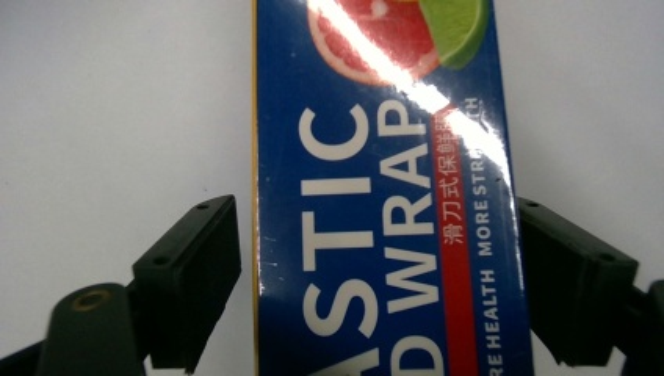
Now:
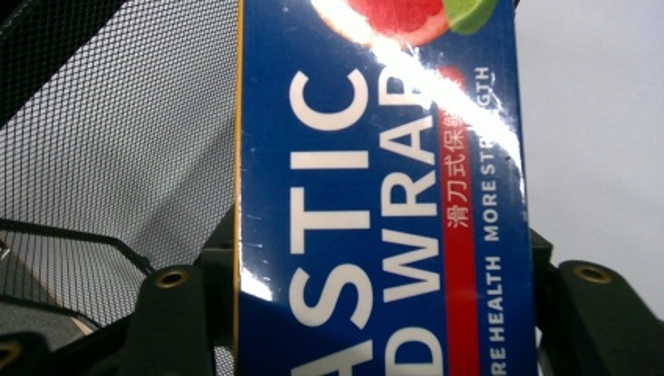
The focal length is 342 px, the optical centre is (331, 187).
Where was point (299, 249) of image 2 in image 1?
moved
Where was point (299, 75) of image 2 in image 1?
moved
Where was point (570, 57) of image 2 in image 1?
out of view
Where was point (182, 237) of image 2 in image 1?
out of view
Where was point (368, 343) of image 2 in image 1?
moved
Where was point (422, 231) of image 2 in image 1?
moved
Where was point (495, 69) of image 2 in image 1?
moved
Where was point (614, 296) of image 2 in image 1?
on the gripper
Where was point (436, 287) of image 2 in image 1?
moved
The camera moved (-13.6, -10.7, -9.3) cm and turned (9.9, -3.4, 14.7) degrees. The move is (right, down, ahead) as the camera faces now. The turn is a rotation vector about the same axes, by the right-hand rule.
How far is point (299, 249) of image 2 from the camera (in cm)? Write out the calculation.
Match in image 1: it moved, so can't triangulate
Estimated depth ≈ 6.8 cm
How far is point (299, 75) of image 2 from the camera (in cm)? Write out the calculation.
Match in image 1: it moved, so can't triangulate
Estimated depth ≈ 7.1 cm
